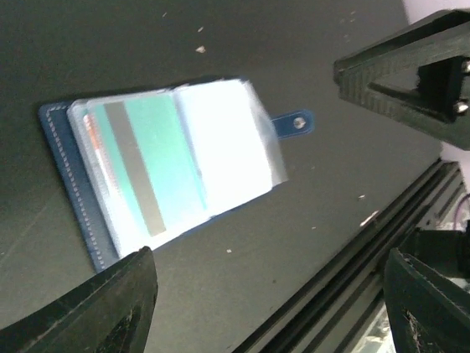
| closest to fingertips between the teal credit card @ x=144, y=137 and the card holder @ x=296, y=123 | The teal credit card. |
